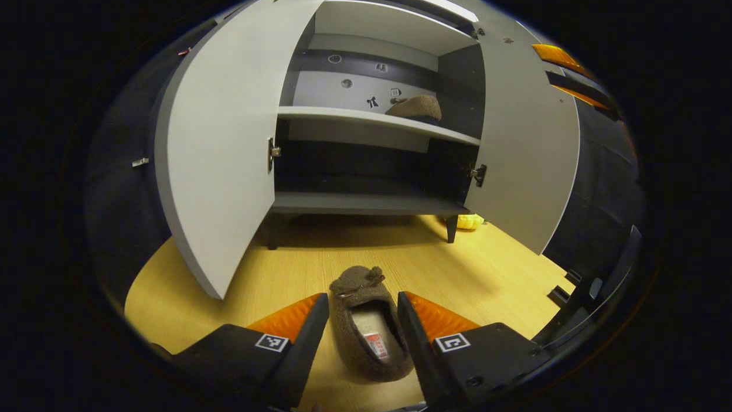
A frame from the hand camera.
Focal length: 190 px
How far into the scene is the open shoe cabinet located at column 370, row 120, counting from the camera? -> 31.9 cm
How far into the scene is the tabletop located at column 270, row 269, counting from the camera? -> 31.4 cm
How far into the scene is the desk located at column 493, row 275, counting from the camera? -> 35.8 cm
How far into the scene is point column 202, row 220, counting from the camera? -> 10.2 cm
How far into the scene is point column 441, row 207, counting from the camera? -> 42.7 cm
